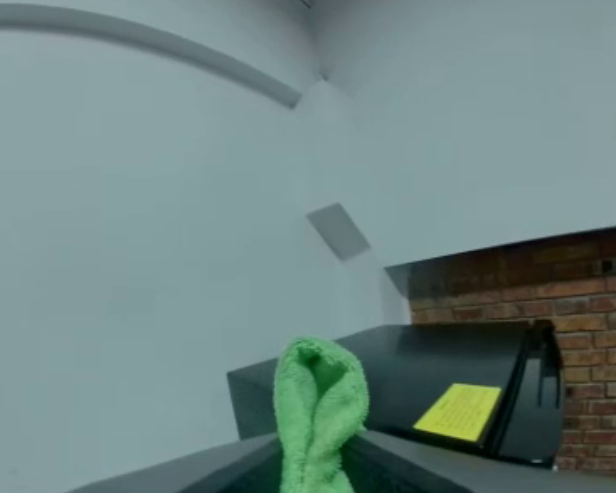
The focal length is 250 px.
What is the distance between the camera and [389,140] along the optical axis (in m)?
0.949

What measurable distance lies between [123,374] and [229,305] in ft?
0.966

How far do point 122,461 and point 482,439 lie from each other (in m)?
0.606

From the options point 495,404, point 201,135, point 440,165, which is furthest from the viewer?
point 440,165

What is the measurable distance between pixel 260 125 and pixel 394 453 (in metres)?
0.969

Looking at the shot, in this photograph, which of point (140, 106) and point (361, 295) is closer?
point (140, 106)

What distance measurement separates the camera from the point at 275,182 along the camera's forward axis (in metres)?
0.857

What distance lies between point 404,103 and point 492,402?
3.434ft

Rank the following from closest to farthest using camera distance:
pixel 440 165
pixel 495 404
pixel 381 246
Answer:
pixel 495 404 < pixel 440 165 < pixel 381 246

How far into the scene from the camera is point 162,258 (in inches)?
20.94

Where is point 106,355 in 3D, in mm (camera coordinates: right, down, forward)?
(-393, 191, 387)

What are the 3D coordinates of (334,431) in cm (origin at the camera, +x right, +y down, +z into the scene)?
(1.0, 6.8, 7.8)

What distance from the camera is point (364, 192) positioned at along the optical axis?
94.9cm

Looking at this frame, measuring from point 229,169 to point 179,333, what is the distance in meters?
0.479

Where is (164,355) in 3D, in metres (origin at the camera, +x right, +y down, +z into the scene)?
(-0.313, 0.222, 0.470)

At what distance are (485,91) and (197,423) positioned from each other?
4.182ft

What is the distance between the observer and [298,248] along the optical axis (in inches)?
33.74

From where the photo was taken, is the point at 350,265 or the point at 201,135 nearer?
the point at 201,135

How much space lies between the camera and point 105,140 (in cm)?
48.8

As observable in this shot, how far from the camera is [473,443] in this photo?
103 millimetres

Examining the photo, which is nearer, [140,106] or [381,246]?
[140,106]

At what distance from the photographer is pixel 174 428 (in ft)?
1.390

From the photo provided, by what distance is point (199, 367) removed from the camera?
51.5cm
